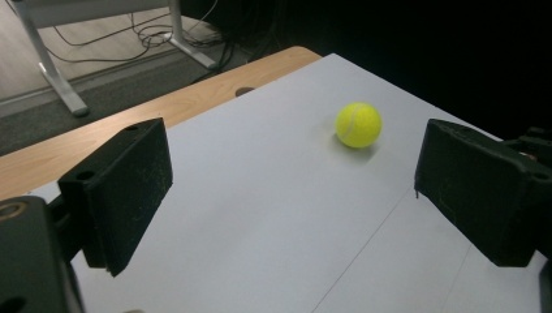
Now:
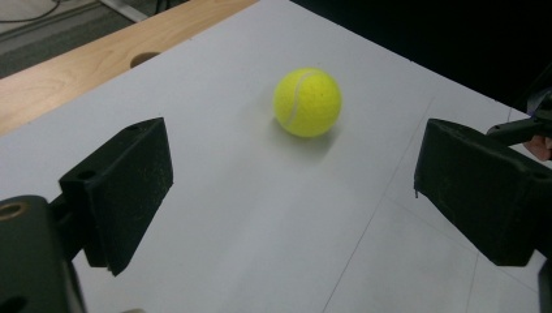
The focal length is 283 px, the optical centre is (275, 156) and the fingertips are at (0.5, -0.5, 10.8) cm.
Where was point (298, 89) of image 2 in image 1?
[354, 114]
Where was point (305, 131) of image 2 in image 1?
[356, 142]
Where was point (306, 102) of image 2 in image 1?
[359, 122]
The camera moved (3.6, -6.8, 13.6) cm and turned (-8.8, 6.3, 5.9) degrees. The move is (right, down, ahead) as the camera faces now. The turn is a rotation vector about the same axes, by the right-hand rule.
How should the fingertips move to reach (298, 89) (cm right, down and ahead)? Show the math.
Same point in image 1: (354, 114)
Lens distortion: small
With the camera's turn undone = (354, 114) rotated by (8.8, -6.3, -5.9) degrees = (317, 63)
Disparity in y = 63 - 89 = -26 px
Pixels from centre = 63 - 156 = -93 px
Depth = (focal length · move down - pixels from centre · move ahead) / disparity = (283 · (-6.8) - (-93) · 13.6) / (-26) = (-1924.4 - (-1264.8)) / (-26) = -659.6 / (-26) = 25.4 cm
Right of the camera = (x - centre x) · depth / focal length = (298 - 275) · 25.4 / 283 = 2.1 cm
Down from the camera = (y - centre y) · depth / focal length = (89 - 156) · 25.4 / 283 = -6.0 cm
Offset = (right, down, depth) - fingertips = (2.1, -6.0, 25.4) - (0.5, -0.5, 10.8) = (1.6, -5.5, 14.6) cm
Would the fingertips close on that exact spot? no
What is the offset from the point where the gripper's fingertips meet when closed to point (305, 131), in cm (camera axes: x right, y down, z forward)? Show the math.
Same point in image 1: (356, 142)
Lens distortion: small
With the camera's turn undone = (356, 142) rotated by (8.8, -6.3, -5.9) degrees = (321, 92)
Disparity in y = 92 - 131 = -39 px
Pixels from centre = 92 - 156 = -64 px
Depth = (focal length · move down - pixels from centre · move ahead) / disparity = (283 · (-6.8) - (-64) · 13.6) / (-39) = (-1924.4 - (-870.4)) / (-39) = -1054 / (-39) = 27.0 cm
Right of the camera = (x - centre x) · depth / focal length = (305 - 275) · 27.0 / 283 = 2.9 cm
Down from the camera = (y - centre y) · depth / focal length = (131 - 156) · 27.0 / 283 = -2.4 cm
Offset = (right, down, depth) - fingertips = (2.9, -2.4, 27.0) - (0.5, -0.5, 10.8) = (2.4, -1.9, 16.2) cm
Would the fingertips close on that exact spot? no
